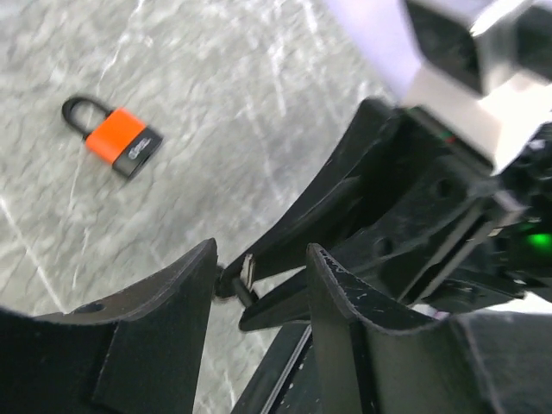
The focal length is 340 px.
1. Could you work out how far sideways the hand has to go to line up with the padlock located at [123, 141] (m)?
Left 0.115 metres.
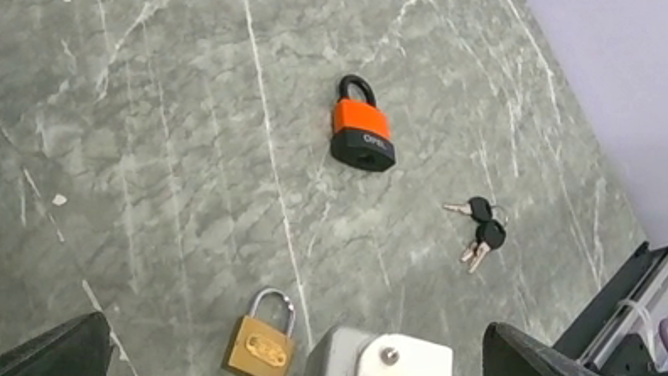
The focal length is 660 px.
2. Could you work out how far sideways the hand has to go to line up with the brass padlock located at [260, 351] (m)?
Left 0.028 metres.
